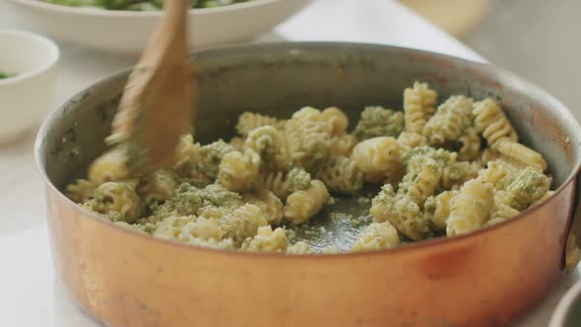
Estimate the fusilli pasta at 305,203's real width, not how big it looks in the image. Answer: 15 mm
